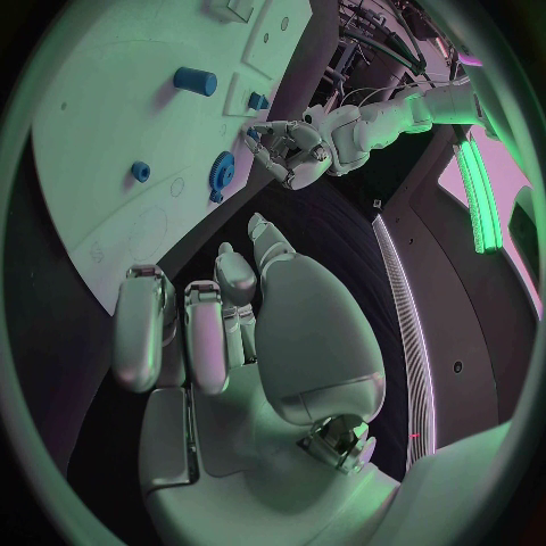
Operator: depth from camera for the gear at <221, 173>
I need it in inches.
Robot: 9.2
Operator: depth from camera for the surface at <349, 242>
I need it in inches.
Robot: 61.8
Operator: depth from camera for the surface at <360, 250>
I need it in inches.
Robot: 63.9
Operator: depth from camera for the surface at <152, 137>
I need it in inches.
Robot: 3.9
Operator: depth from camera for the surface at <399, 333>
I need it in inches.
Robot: 48.2
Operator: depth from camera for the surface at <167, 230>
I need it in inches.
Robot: 7.7
